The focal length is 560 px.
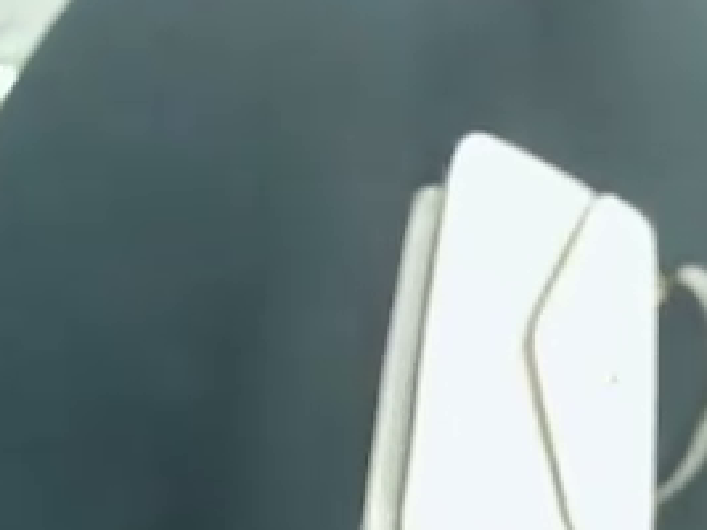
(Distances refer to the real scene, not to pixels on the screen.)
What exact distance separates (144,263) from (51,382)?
7.6 cm

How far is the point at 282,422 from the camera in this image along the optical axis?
262 millimetres

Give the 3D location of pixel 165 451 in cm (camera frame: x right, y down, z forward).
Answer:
(-9.3, 8.1, 24.7)

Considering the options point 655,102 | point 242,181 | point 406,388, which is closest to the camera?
point 406,388

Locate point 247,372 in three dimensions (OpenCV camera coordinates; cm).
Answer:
(-5.3, 5.0, 26.9)

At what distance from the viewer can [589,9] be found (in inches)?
17.64

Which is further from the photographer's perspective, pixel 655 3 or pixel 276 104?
pixel 655 3

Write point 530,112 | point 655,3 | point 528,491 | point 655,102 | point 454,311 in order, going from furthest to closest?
1. point 655,3
2. point 655,102
3. point 530,112
4. point 454,311
5. point 528,491

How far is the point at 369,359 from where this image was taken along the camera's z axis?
0.283 m

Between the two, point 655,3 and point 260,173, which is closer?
point 260,173

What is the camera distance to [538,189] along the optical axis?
0.275m

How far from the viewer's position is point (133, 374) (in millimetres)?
258

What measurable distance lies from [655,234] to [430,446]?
0.827ft

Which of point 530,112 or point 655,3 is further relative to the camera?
point 655,3

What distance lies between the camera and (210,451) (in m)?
0.250

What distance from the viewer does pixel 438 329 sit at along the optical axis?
23.4cm

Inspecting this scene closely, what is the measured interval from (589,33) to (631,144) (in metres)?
0.121

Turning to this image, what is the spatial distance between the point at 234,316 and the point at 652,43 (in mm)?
443

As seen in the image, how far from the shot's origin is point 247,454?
0.830ft

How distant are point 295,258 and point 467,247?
0.306 feet

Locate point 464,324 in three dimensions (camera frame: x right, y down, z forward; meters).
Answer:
(0.048, 0.025, 0.237)

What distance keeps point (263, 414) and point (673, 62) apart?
471 mm

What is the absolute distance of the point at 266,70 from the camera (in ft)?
1.125
